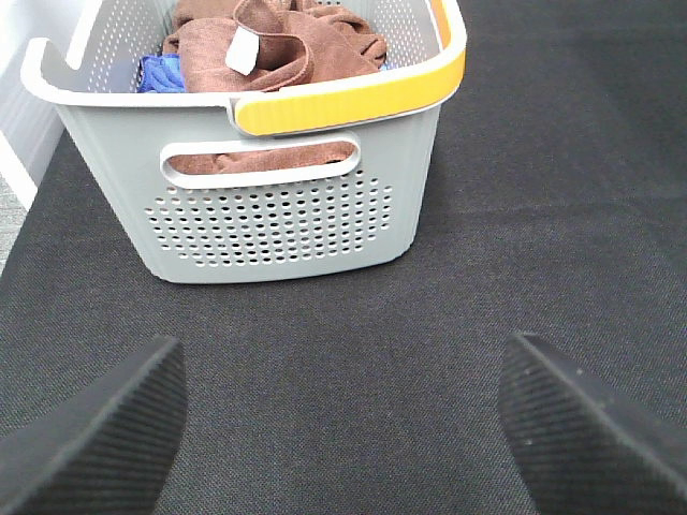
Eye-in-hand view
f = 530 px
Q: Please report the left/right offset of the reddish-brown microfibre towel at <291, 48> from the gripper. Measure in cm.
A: The arm's lateral step to align the jaws with the reddish-brown microfibre towel at <291, 48> is 3.7 centimeters to the left.
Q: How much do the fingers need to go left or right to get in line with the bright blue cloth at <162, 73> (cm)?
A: The horizontal offset in the image from the tool tip to the bright blue cloth at <162, 73> is 15.9 centimeters to the left.
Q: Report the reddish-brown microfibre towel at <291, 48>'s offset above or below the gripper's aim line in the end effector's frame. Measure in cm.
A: In the wrist camera image, the vertical offset of the reddish-brown microfibre towel at <291, 48> from the gripper's pointing line is 5.9 centimeters up.
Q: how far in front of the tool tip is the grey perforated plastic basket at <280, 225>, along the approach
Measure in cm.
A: Only counting the approach direction, the grey perforated plastic basket at <280, 225> is forward of the fingertip plane by 24.8 centimeters.
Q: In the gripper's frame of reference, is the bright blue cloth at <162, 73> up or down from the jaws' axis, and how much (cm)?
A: Viewed through the wrist-mounted camera, the bright blue cloth at <162, 73> is displaced vertically from the gripper's boresight by 3.6 centimeters up.
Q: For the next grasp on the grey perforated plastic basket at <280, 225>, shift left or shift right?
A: To line up with the grey perforated plastic basket at <280, 225>, the gripper must shift left.
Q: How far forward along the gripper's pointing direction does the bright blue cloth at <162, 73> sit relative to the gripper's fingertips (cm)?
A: The remaining forward travel before the fingers are even with the bright blue cloth at <162, 73> is 41.4 centimeters.
